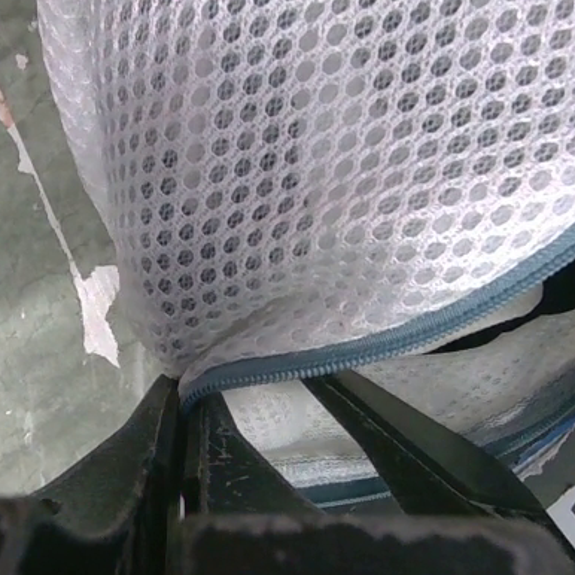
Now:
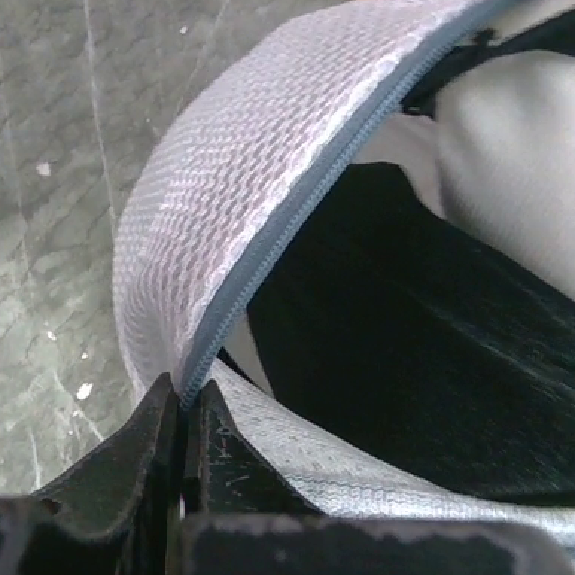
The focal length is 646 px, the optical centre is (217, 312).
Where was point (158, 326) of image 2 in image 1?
moved
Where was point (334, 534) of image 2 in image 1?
on the gripper
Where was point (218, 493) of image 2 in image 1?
on the gripper
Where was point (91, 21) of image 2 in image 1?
out of view
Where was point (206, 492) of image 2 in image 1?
on the gripper
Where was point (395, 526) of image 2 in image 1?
on the gripper
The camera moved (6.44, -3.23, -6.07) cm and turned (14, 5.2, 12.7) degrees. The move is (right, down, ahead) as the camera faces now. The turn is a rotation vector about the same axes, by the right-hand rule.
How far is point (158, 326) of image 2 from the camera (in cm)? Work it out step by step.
Match in image 1: it moved, so can't triangulate
Depth by eye ≈ 13.2 cm
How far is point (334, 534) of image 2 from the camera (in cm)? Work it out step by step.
Match in image 1: it moves with the camera, so can't triangulate
Depth by eye ≈ 3.3 cm
